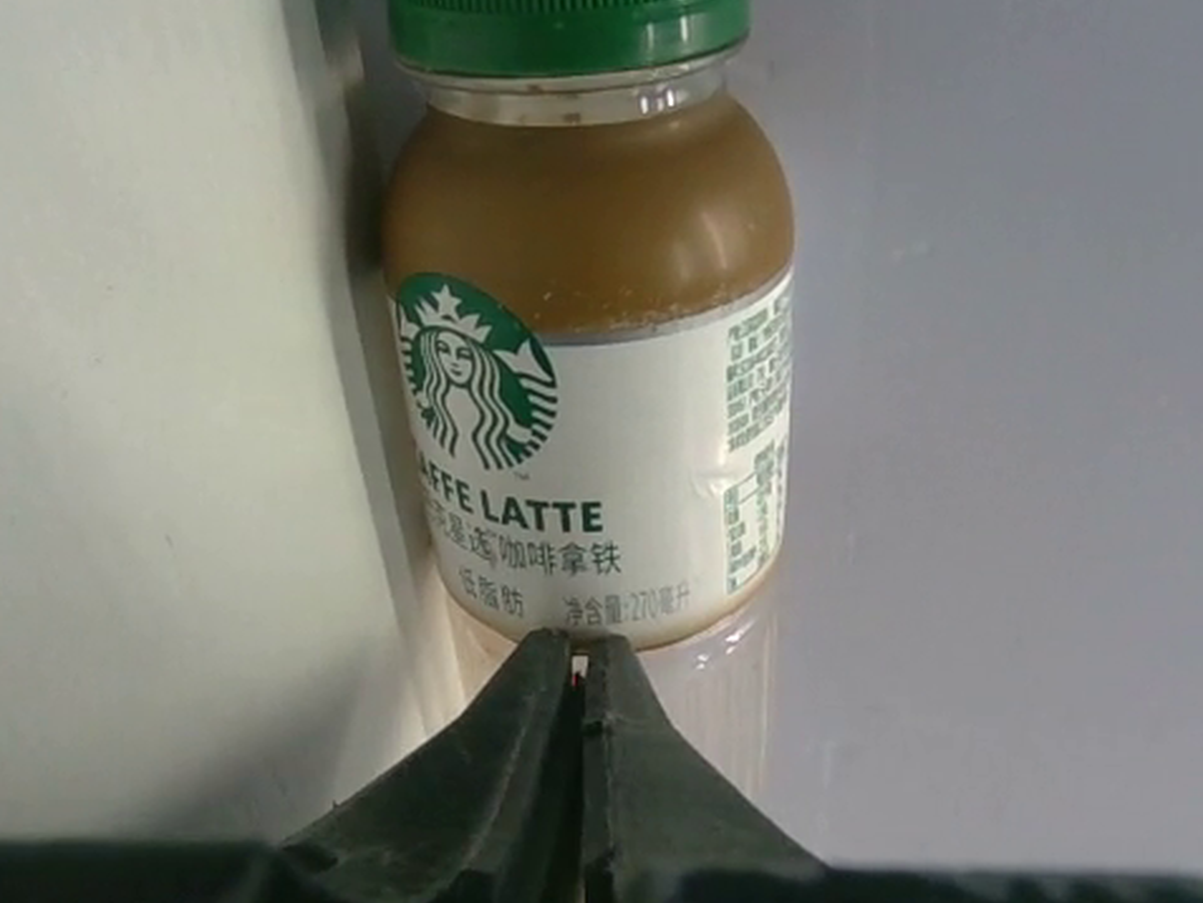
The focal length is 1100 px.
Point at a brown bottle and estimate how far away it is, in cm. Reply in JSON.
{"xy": [588, 205], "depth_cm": 12.0}
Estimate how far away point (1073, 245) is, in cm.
15.4
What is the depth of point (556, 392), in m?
0.128
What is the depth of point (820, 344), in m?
0.169
